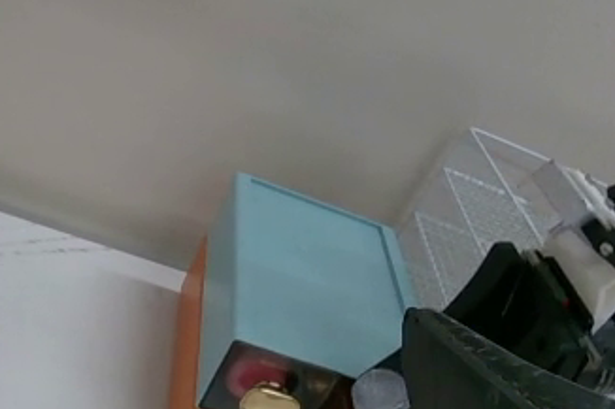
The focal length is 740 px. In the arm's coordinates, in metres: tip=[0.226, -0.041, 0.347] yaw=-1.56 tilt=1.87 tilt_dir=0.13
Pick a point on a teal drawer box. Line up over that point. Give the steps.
Teal drawer box: pixel (310, 289)
Going straight down, the gripper lands: below the picture
Error right in the picture: about 0.156 m
Error up in the picture: about 0.338 m
Picture right, in the arm's axes = (cos(yaw), sin(yaw)) = (cos(-1.56), sin(-1.56)) = (0.011, -1.000)
Picture up, in the arm's axes = (-sin(yaw), cos(yaw)) = (1.000, 0.011)
Move = error right * picture right + error up * picture up = 0.156 * (0.011, -1.000) + 0.338 * (1.000, 0.011) = (0.340, -0.152) m
Goal = tip + move = (0.226, -0.041) + (0.340, -0.152) = (0.566, -0.193) m
Length of the move = sqrt(0.340^2 + (-0.152)^2) = 0.372 m
Lined up before moving (within 0.02 m)? 0.372 >= 0.02, so no
